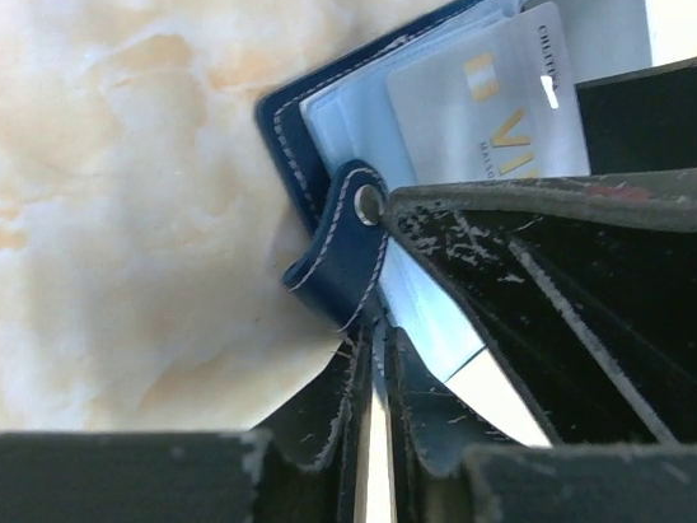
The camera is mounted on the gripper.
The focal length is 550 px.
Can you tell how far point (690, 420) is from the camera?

roughly 0.09 m

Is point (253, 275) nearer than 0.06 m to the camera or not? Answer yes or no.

no

